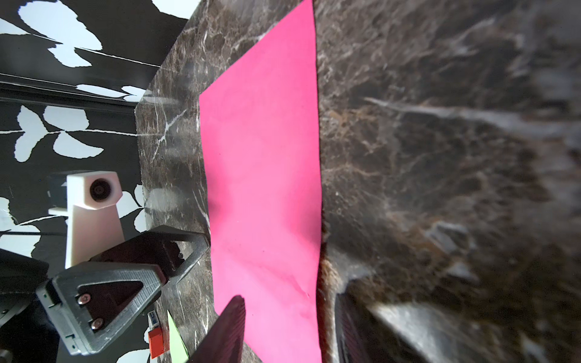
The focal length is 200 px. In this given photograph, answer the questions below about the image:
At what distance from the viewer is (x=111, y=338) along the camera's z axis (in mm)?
156

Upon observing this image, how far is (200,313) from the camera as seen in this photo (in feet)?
0.883

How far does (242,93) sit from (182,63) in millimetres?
147

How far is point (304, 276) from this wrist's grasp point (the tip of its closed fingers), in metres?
0.020

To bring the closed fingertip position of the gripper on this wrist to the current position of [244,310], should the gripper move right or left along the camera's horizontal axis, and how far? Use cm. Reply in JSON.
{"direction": "left", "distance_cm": 2.0}

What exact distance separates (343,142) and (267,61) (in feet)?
0.233

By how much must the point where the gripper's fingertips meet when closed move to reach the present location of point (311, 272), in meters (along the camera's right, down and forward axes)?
(0.012, -0.008, 0.013)

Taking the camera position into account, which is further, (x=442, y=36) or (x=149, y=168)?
(x=149, y=168)

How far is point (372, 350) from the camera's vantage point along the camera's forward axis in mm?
61

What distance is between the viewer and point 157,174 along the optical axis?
1.314 feet

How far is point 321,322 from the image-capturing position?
108 millimetres

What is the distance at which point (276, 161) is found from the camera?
12.3 cm

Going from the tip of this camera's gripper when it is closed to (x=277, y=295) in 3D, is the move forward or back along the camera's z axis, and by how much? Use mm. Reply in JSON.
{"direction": "forward", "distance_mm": 39}

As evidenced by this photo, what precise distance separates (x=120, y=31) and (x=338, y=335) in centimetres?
40.9

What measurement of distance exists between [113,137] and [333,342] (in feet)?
2.376

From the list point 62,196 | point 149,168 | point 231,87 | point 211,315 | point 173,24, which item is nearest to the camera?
point 231,87

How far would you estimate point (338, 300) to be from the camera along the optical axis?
3.47 inches

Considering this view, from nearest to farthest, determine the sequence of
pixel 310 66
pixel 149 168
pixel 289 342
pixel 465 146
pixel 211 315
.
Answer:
pixel 465 146 < pixel 310 66 < pixel 289 342 < pixel 211 315 < pixel 149 168

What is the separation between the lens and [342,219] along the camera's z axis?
9.3 cm

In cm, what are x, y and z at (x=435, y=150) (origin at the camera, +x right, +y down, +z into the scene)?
(4.7, -1.1, 6.5)

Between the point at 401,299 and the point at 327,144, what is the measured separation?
65 millimetres

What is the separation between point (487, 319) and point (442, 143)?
5.0 cm

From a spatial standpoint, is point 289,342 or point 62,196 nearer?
point 289,342

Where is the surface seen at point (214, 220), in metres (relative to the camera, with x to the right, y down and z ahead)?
(-0.072, 0.031, 0.203)

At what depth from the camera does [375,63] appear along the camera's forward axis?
0.249 feet

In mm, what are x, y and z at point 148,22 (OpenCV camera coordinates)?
(-180, -199, 264)

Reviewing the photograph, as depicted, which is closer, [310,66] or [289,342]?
[310,66]
